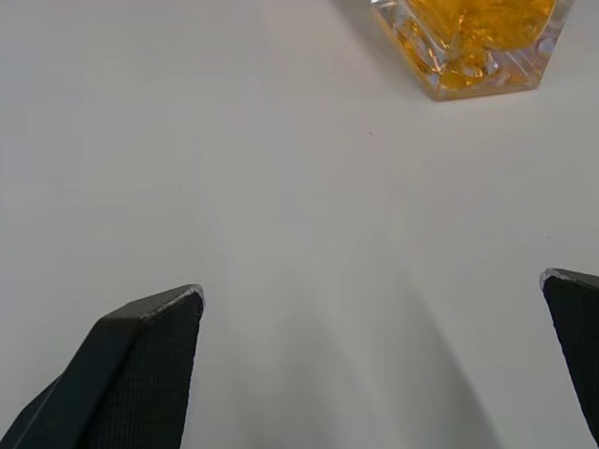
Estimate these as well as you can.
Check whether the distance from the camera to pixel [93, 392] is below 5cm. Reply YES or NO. NO.
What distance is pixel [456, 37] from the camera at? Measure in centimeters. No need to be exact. Roughly 20cm.
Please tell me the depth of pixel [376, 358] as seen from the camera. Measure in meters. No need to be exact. Roughly 0.14m.
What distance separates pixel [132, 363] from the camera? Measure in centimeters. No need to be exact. Roughly 7cm.
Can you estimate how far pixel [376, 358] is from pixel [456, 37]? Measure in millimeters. Roughly 133mm.
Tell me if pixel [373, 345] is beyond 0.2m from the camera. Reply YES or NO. NO.
